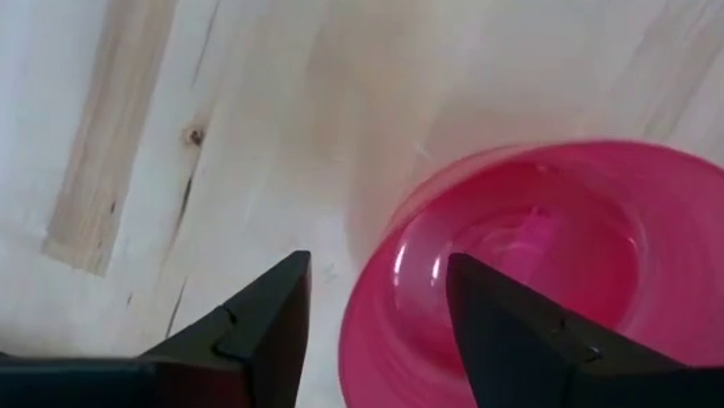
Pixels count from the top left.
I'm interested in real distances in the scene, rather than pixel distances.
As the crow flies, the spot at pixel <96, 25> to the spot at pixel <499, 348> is 15.0 centimeters.
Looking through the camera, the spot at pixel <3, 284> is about 16.9 centimeters away.
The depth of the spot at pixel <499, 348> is 7.7 centimeters.
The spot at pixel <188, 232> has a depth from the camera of 16.1 centimeters.
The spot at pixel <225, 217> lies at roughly 15.9 centimeters from the camera.
